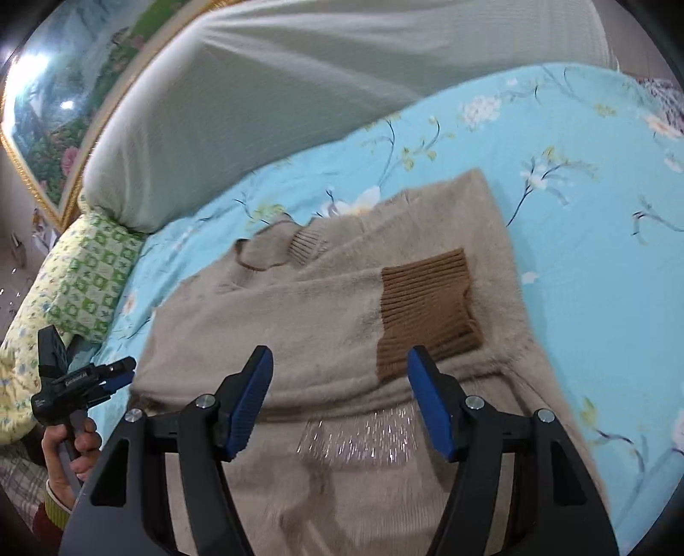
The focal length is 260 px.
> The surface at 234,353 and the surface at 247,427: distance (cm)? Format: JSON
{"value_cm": 15.2}
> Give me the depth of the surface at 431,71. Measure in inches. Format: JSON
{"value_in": 11.8}
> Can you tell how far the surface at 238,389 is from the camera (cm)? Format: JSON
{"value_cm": 8.2}
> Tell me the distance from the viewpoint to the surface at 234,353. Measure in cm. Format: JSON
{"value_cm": 21.4}
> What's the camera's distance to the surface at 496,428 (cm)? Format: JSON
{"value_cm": 5.9}
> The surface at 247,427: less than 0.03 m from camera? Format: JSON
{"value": false}
